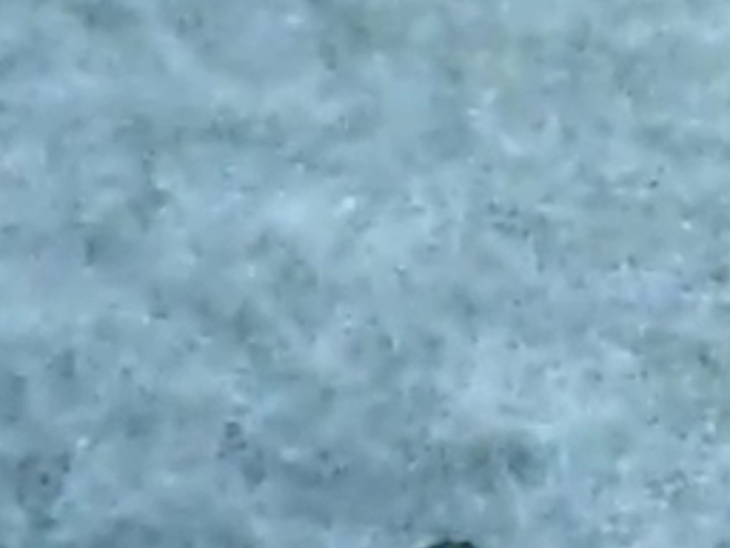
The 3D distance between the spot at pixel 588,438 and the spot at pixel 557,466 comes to 0.5 centimeters.
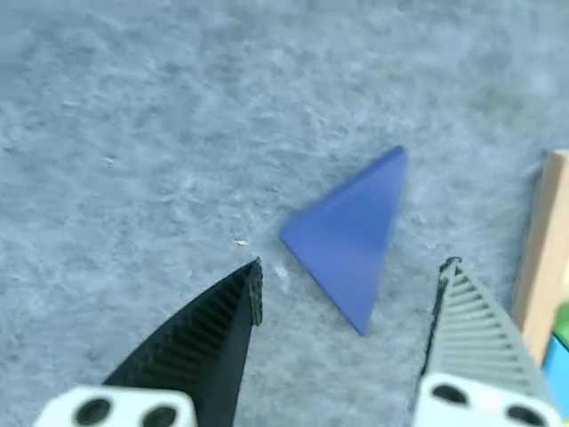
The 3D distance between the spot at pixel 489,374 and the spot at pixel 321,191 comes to 6.9 centimeters.
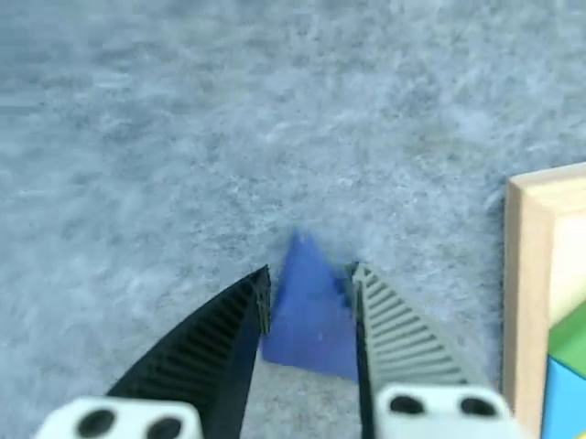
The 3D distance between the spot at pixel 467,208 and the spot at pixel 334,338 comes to 5.8 centimeters.
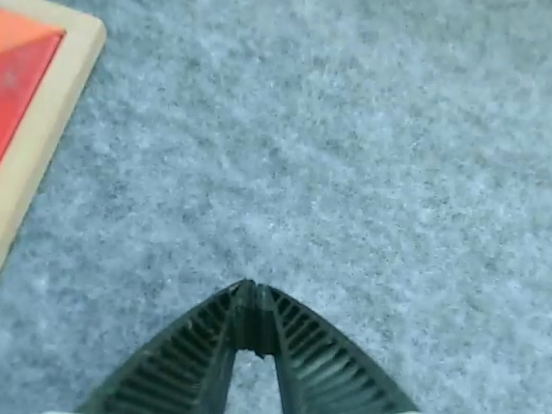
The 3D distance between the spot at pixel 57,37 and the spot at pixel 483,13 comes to 17.7 centimeters.
